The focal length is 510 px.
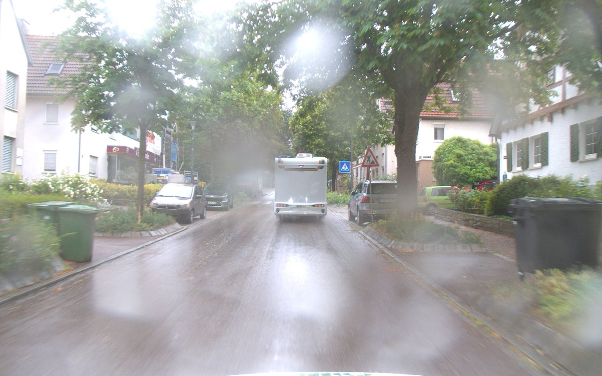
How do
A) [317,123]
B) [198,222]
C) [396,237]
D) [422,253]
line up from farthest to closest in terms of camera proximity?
[317,123], [198,222], [396,237], [422,253]

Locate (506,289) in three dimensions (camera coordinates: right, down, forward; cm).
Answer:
(257, 128, 648)

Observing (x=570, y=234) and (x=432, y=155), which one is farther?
(x=432, y=155)

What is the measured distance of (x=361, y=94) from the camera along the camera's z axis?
801 inches

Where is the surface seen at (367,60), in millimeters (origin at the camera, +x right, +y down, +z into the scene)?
(1415, -2736, 11636)

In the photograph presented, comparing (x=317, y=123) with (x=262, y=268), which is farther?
(x=317, y=123)

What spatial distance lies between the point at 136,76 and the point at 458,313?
1384cm

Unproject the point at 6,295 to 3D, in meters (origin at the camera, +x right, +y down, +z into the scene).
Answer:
(-4.06, 1.43, 6.86)

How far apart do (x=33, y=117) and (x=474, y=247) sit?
2655cm

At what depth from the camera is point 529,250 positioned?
785 cm

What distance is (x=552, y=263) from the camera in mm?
7468

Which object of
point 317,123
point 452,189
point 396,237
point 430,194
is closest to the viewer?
point 396,237

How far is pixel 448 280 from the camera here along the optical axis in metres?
8.20

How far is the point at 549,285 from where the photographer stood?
670 cm

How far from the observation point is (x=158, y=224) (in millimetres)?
15546

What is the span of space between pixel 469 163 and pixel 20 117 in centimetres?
2317

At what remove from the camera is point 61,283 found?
8124 millimetres

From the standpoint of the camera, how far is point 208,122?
34.4 meters

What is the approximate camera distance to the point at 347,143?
150 ft

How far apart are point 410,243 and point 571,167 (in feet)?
32.4

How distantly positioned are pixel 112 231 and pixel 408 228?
27.3 ft

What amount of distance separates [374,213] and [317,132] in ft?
91.1
